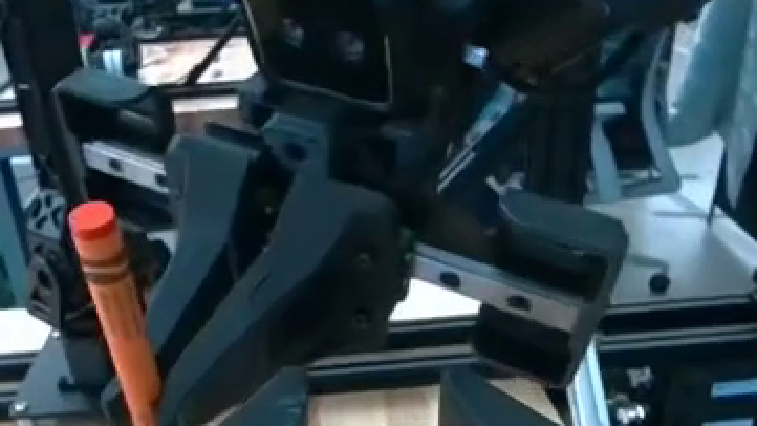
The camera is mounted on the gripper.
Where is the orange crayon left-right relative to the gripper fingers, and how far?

51 mm left.

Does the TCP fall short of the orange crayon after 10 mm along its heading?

Yes.

